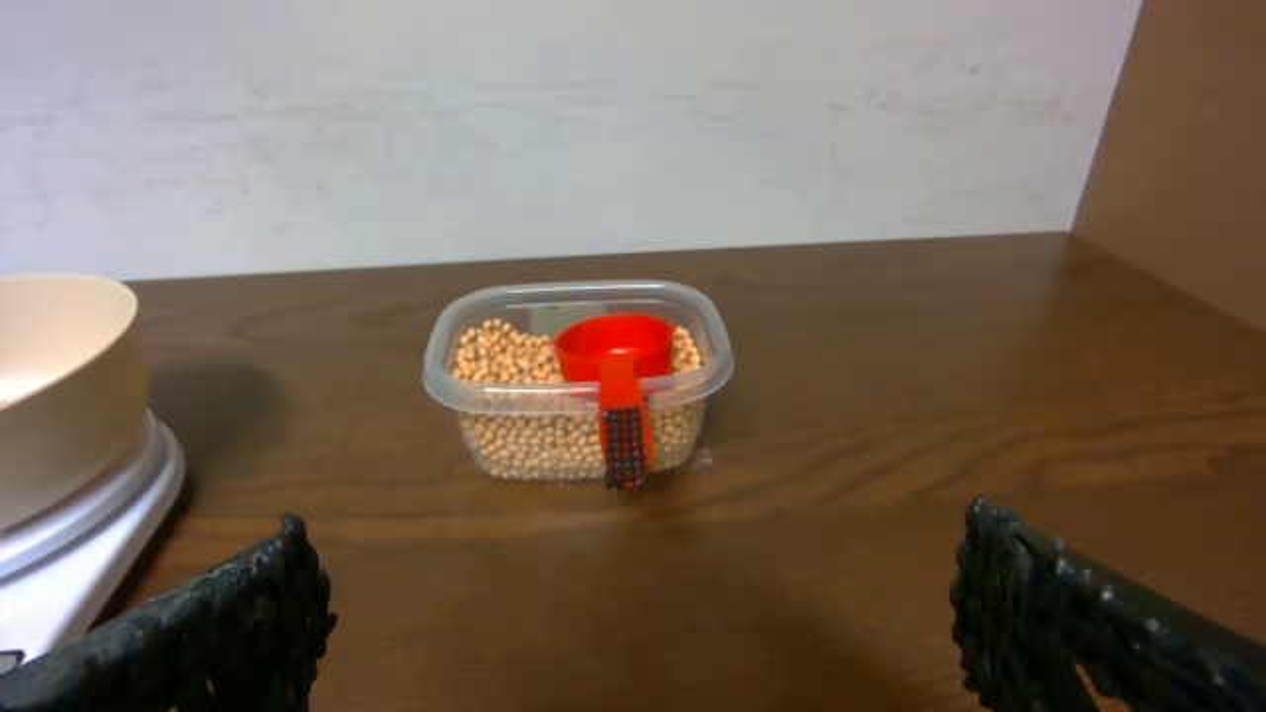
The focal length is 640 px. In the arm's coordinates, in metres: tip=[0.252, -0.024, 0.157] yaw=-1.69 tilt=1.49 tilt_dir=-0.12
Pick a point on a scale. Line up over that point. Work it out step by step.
Scale: at (72, 550)
Spot straight below the gripper: below the picture
Gap right in the picture ≈ -0.247 m
Gap up in the picture ≈ 0.136 m
Picture right, in the arm's axes = (cos(yaw), sin(yaw)) = (cos(-1.69), sin(-1.69)) = (-0.119, -0.993)
Picture up, in the arm's axes = (-sin(yaw), cos(yaw)) = (0.993, -0.119)
Move = gap right × picture right + gap up × picture up = -0.247 × (-0.119, -0.993) + 0.136 × (0.993, -0.119) = (0.164, 0.229) m
Goal = tip + move = (0.252, -0.024) + (0.164, 0.229) = (0.416, 0.205) m
Distance to move = √(0.164² + 0.229²) = 0.282 m
Lined up before the move (within 0.02 m)? 0.282 ≥ 0.02, so no
